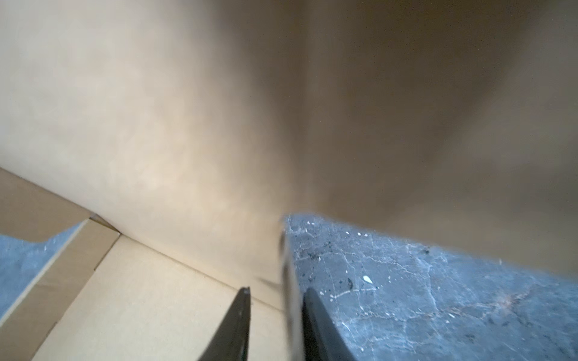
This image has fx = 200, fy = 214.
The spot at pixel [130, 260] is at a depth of 252 mm.
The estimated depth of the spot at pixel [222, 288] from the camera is 226 mm.
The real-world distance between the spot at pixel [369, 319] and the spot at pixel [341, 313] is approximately 26 mm.
